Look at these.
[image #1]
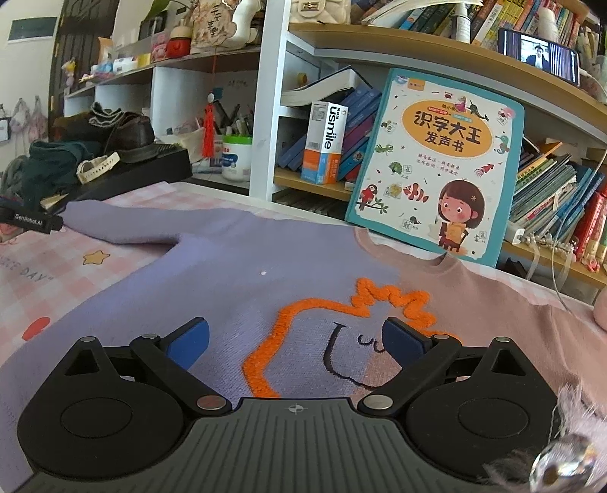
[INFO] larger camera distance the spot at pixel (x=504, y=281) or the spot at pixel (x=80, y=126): spot at pixel (x=80, y=126)
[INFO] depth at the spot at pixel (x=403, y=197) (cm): 39
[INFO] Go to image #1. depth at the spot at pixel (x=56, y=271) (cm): 23
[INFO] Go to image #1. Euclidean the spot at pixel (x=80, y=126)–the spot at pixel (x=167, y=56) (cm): 28
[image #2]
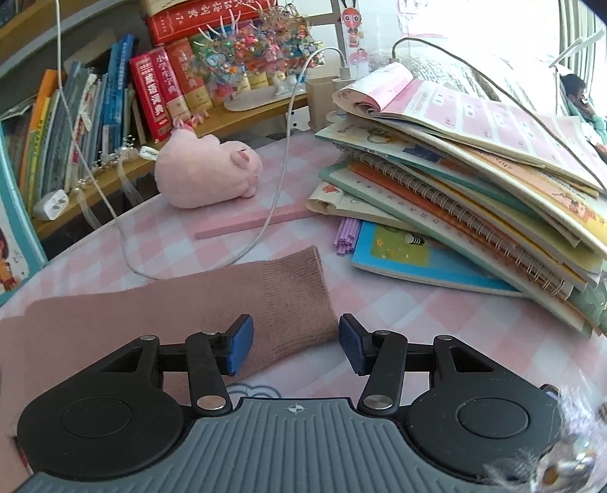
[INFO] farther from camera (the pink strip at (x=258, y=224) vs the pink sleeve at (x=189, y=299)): pink strip
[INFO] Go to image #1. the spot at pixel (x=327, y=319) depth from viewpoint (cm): 21
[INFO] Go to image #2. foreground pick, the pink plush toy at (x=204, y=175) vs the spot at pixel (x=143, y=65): pink plush toy at (x=204, y=175)
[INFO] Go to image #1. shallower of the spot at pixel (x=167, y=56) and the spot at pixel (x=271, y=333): spot at pixel (x=271, y=333)
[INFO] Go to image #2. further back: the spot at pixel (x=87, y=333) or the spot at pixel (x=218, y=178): spot at pixel (x=218, y=178)
